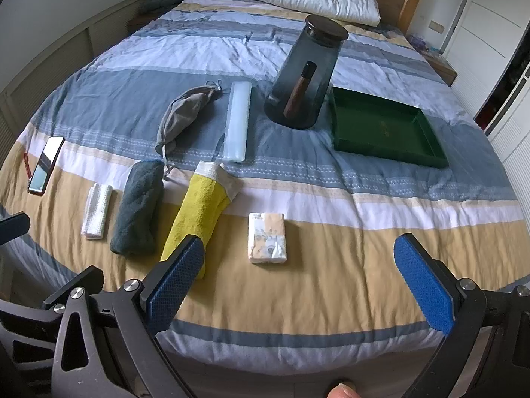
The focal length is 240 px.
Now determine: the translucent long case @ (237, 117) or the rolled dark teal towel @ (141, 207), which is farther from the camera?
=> The translucent long case
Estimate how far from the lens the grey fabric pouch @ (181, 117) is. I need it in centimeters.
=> Approx. 44.1 centimeters
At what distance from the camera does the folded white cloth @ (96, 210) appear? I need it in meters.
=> Approx. 0.301 meters
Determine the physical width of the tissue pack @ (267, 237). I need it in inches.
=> Approx. 2.3 inches
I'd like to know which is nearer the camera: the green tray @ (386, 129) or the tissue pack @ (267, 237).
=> The tissue pack
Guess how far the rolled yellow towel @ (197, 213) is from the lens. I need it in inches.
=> Approx. 12.9 inches
